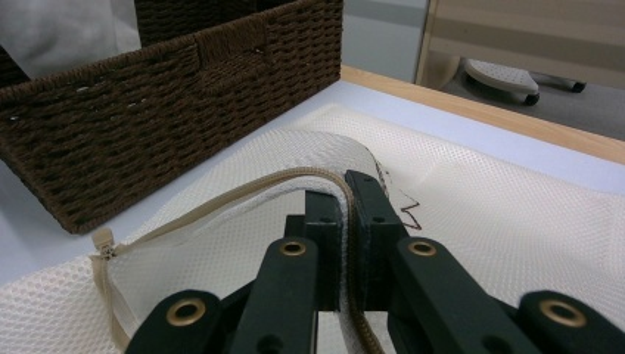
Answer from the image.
**Are the camera and the bag seen at (500, 214) less than 60 centimetres apart?**
Yes

**Is distance camera to the spot at (224, 19) smaller than 82 centimetres?**
Yes

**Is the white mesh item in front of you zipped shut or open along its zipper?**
It is open along its zipper.

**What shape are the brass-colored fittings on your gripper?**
Round, like rings

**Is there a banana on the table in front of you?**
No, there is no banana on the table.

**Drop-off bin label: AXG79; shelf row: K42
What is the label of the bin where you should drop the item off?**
AXG79

**Give the depth of the spot at (71, 208) relative to the camera. Use a full sentence.**
From where the picture was taken, the spot at (71, 208) is about 24.3 centimetres away.

